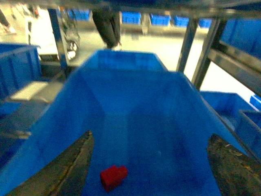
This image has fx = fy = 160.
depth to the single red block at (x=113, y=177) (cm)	33.4
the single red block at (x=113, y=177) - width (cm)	5.8
